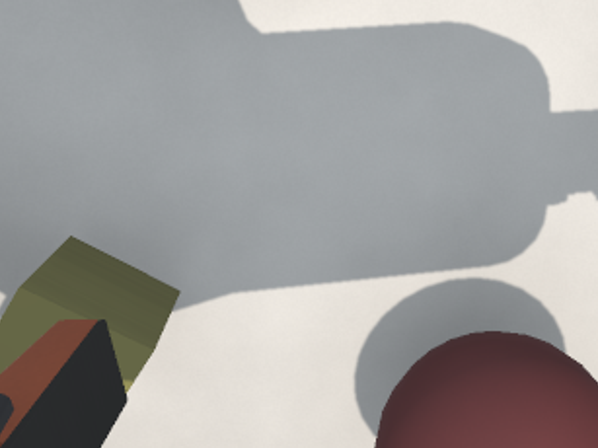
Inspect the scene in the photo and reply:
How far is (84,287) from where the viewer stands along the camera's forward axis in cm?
16.8

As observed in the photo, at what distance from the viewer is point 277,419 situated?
0.205 meters

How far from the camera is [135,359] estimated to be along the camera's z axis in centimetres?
16.1

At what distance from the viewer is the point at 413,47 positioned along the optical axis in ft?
0.541

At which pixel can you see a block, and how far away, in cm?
[80,295], 16.4 cm

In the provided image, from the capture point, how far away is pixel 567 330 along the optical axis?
192 millimetres

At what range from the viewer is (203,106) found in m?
0.172
